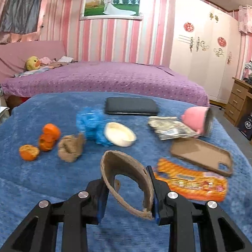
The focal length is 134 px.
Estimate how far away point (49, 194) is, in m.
0.157
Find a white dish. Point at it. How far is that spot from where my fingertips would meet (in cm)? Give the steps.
Where the fingertips would meet: at (127, 172), depth ≈ 13.1 cm
White dish: at (120, 133), depth ≈ 25.9 cm
Forward = object depth - fingertip depth = 25.9 - 13.1 = 12.8 cm
Right of the fingertips ≈ -1.3 cm
Down from the fingertips ≈ -4.2 cm
Distance = √(forward² + right² + down²) = √(12.8² + (-1.3)² + (-4.2)²) = 13.5 cm
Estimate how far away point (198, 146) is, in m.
0.271
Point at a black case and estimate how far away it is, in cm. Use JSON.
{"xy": [131, 105], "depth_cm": 38.0}
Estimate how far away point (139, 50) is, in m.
2.374
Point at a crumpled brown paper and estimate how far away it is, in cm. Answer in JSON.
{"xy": [71, 146], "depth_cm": 20.6}
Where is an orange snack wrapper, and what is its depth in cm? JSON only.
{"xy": [190, 183], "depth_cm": 19.1}
